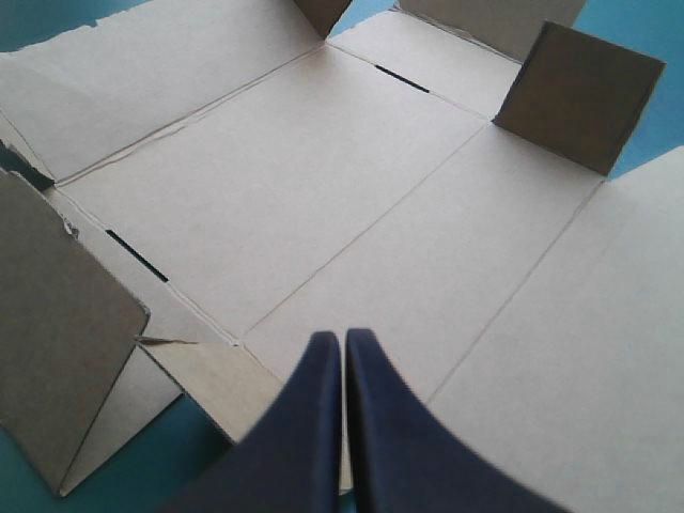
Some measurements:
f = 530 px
How far away does the spot at pixel x=397, y=212 sit from the point where this was shot (inches)? No need to be exact.
14in.

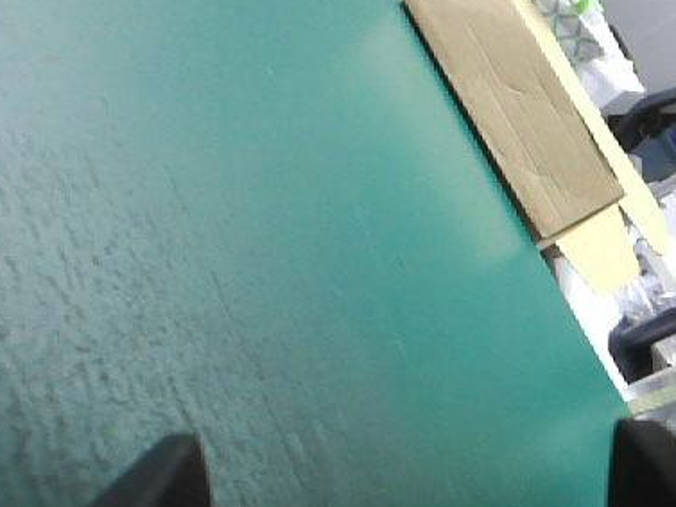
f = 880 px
How far away does the spot at pixel x=626, y=457 sit from the point where this was shot (inches)? No need to be exact.
4in.

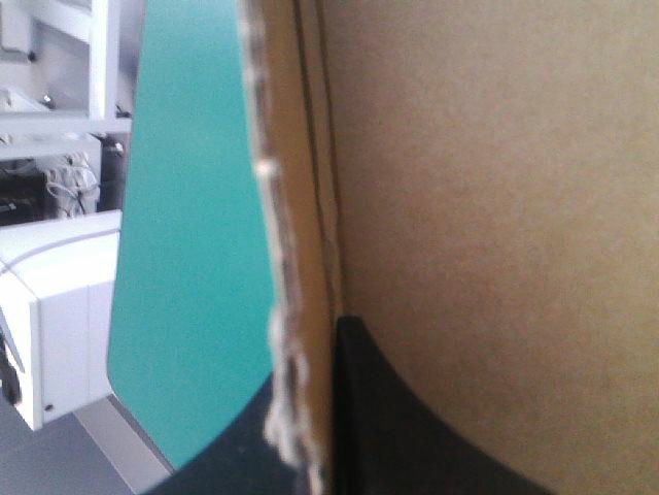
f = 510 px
How far away does the spot at pixel x=85, y=199 sit from the point where this was shot (inches)? No need to be exact.
92in.

